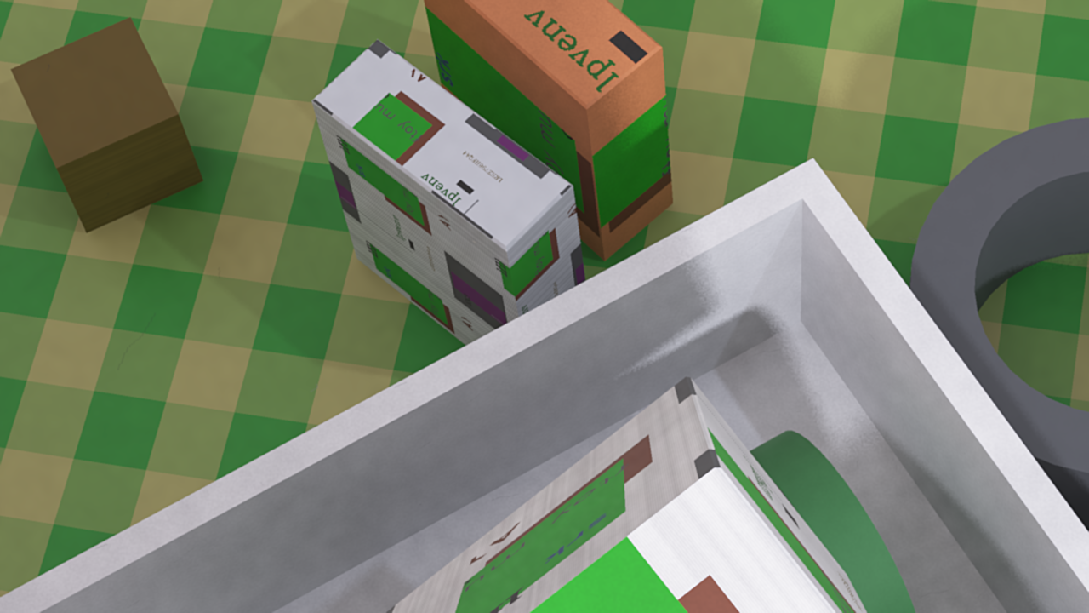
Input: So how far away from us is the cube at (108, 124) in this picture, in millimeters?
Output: About 797 mm.
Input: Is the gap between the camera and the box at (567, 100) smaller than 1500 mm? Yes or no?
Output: Yes.
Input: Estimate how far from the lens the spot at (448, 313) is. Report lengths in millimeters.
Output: About 786 mm.
